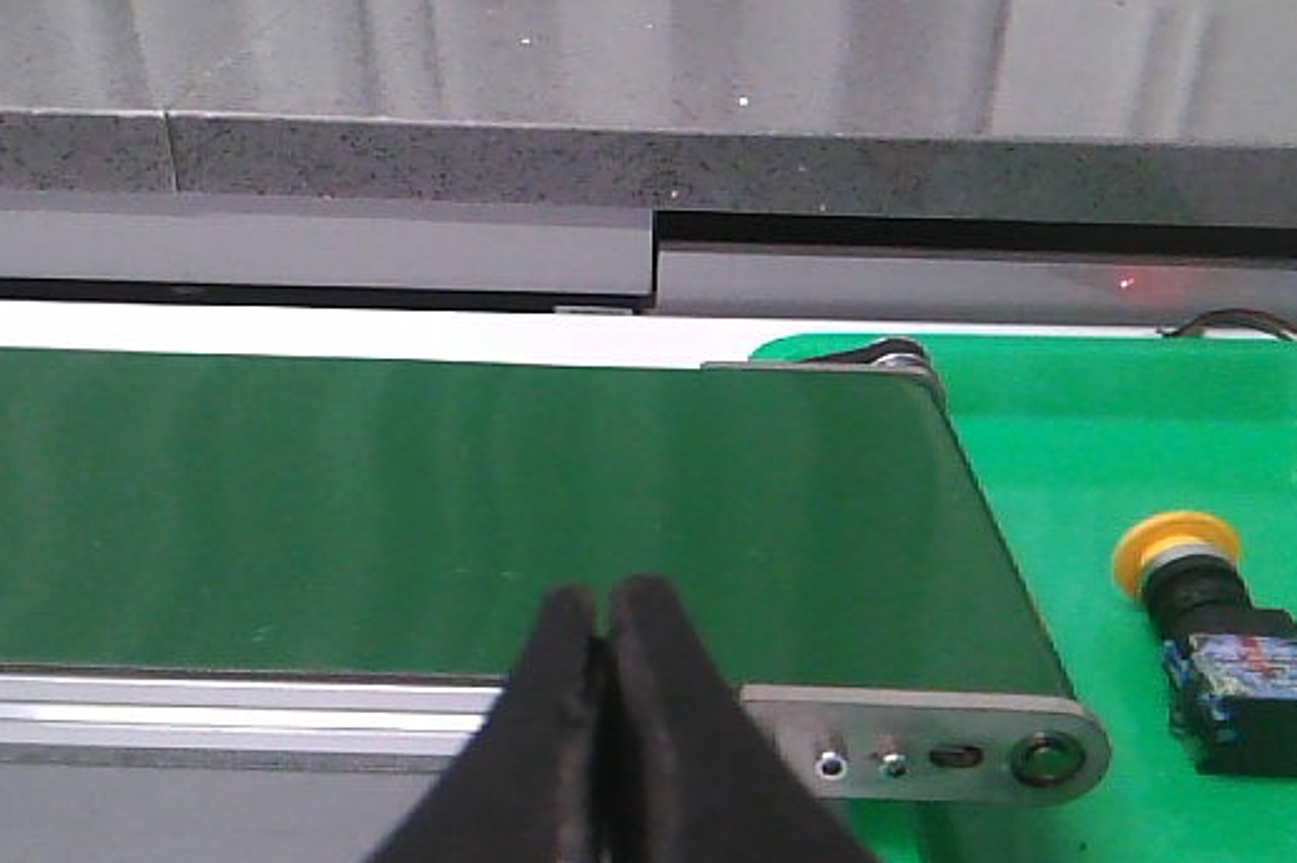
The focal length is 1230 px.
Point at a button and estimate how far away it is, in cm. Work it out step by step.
Pixel: (1220, 630)
Endpoints: (1158, 515), (1288, 775)
Size in pixels = √((1288 - 1158)² + (775 - 515)²) = 291 px
True size ≈ 8.2 cm
Distance = focal length × true size / size in pixels = 1230 × 8.2 / 291 = 34.7 cm
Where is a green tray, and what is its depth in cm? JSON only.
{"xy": [1215, 450], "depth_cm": 49.8}
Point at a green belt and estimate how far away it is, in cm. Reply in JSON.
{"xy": [390, 508], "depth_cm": 32.8}
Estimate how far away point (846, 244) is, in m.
0.61
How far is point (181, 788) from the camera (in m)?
0.32
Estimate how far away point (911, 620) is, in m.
0.29
